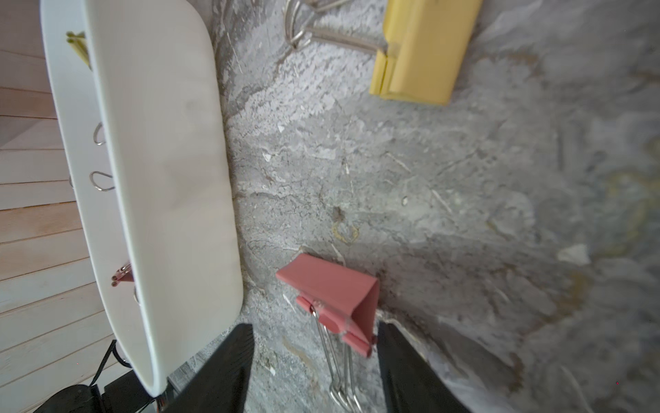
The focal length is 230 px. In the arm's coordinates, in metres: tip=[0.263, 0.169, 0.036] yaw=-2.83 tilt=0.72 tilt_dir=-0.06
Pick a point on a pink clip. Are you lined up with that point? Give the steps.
Pink clip: pixel (331, 297)
Where the gripper would land, going straight down: (354, 300)
Error right in the image ≈ 0.003 m
Error up in the image ≈ 0.015 m
Image right, in the arm's axes = (cos(yaw), sin(yaw)) = (cos(-2.83), sin(-2.83)) = (-0.952, -0.307)
Image up, in the arm's axes = (-sin(yaw), cos(yaw)) = (0.307, -0.952)
Move = error right * image right + error up * image up = 0.003 * (-0.952, -0.307) + 0.015 * (0.307, -0.952) = (0.002, -0.015) m
New position = tip + move = (0.263, 0.169) + (0.002, -0.015) = (0.265, 0.154) m
Length of the move = sqrt(0.002^2 + (-0.015)^2) = 0.015 m
Lined up (within 0.02 m)? 0.015 < 0.02, so yes
